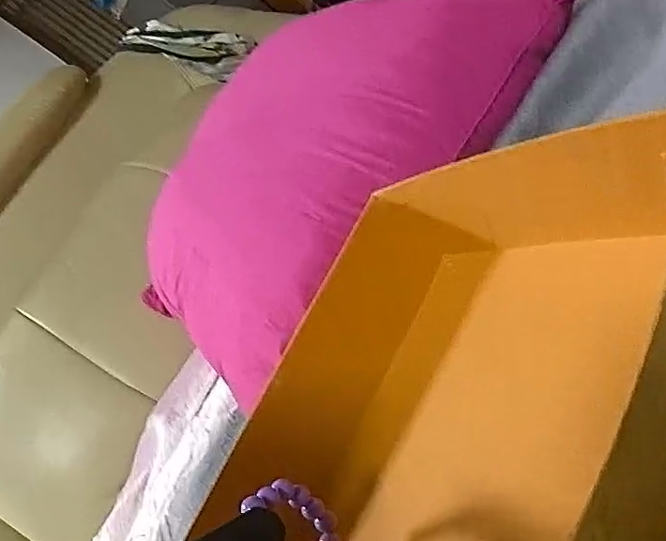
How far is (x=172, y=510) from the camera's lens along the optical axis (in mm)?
421

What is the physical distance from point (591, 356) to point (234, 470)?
0.579 ft

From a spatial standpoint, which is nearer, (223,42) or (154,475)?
(154,475)

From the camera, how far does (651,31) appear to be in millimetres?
362

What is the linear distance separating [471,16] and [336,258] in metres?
0.214

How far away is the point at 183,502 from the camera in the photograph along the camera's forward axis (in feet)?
1.351

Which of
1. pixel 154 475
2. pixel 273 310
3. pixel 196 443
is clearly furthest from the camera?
pixel 154 475

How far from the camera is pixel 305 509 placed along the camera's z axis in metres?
0.200

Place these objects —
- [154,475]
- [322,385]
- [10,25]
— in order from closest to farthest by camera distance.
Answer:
[322,385], [154,475], [10,25]

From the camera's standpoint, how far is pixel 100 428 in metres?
0.575

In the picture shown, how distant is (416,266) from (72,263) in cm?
49.7

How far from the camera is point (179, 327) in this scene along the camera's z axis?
618mm

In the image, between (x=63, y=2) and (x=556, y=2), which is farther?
(x=63, y=2)

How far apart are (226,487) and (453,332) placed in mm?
139

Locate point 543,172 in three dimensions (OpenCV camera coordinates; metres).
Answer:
(0.089, -0.046, 0.235)

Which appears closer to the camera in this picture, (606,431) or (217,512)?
(606,431)

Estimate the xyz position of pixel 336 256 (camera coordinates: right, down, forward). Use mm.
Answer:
(2, -8, 330)

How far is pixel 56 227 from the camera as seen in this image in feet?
2.423

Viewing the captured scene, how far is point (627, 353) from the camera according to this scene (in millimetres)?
199

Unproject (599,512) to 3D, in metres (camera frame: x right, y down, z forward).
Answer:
(0.063, 0.051, 0.115)

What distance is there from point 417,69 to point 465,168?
139 millimetres

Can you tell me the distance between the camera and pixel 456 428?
244mm

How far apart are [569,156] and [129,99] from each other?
2.621 feet
